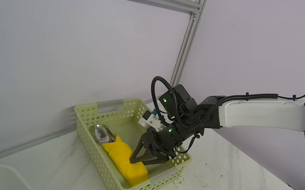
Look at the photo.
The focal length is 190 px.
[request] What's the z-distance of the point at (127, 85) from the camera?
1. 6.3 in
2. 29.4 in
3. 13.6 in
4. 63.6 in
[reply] 2
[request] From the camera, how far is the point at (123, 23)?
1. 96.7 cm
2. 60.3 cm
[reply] 2
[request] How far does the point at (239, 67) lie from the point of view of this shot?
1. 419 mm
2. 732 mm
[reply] 2
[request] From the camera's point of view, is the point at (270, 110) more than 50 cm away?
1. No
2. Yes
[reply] 1
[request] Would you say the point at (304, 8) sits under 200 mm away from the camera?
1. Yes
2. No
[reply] 2
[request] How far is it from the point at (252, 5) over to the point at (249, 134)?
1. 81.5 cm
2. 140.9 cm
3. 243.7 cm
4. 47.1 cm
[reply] 4
